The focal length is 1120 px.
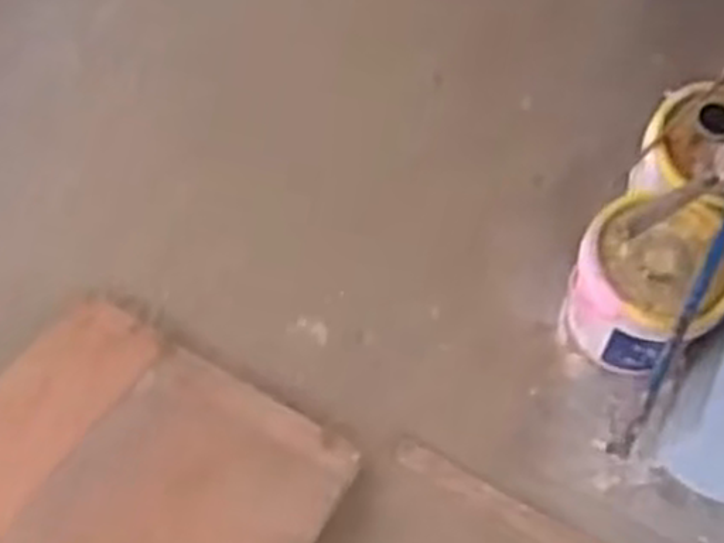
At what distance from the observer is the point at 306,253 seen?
5.501 feet

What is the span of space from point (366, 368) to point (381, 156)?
1.270 feet

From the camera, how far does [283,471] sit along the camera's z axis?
1433 mm

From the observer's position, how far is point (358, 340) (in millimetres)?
1575

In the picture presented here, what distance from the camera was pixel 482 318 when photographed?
5.196 ft

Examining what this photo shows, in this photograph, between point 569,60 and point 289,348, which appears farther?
point 569,60

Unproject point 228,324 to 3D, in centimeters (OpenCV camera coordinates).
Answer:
(-19.1, 7.6, 159.3)

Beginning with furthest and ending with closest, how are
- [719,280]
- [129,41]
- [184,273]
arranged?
[129,41] → [184,273] → [719,280]

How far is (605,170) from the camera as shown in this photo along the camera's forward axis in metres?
1.722

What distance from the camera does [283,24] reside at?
1.880 metres

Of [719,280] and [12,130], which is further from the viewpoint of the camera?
[12,130]

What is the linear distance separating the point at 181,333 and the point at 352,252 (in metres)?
0.284

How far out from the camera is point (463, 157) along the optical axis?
175.1cm

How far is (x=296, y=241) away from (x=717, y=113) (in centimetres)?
62.6

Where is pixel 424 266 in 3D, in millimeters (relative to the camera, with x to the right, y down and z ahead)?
(92, -7, 1644)

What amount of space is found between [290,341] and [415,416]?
20.8 cm

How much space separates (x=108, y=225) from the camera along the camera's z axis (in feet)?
5.611

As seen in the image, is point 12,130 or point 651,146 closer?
point 651,146

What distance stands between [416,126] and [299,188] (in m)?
0.215

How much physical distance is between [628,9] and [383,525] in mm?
927

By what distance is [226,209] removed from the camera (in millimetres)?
1737

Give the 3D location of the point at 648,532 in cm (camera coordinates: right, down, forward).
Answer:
(38.6, 35.2, 150.8)

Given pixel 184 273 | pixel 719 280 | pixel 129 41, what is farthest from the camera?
pixel 129 41
